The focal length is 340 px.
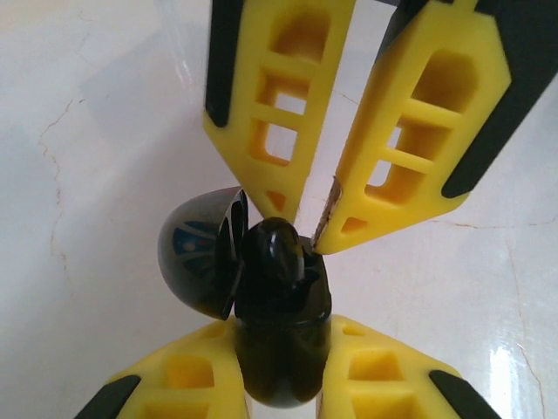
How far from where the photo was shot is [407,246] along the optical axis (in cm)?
21.4

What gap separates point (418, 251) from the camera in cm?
21.2

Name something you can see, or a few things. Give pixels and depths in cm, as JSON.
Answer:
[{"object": "domed lid", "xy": [196, 253], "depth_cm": 6.5}, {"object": "black charging case", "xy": [282, 297], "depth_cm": 6.9}]

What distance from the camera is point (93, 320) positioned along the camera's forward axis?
188 mm

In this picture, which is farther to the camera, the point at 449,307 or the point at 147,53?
the point at 147,53

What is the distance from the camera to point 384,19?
0.45 metres

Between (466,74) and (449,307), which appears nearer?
(466,74)

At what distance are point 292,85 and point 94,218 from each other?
0.22 metres

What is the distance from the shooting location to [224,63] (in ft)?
0.22

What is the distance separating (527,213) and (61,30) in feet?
1.87

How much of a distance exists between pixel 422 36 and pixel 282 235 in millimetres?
45

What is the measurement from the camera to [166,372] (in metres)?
0.07

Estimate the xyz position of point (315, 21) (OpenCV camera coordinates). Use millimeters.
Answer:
(6, -34, 62)

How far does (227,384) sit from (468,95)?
0.07 m

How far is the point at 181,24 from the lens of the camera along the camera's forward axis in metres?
0.46

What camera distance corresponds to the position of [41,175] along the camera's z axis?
26.8 centimetres

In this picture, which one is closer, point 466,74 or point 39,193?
point 466,74

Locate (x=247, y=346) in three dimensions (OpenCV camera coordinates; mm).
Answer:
(-6, 26, 65)
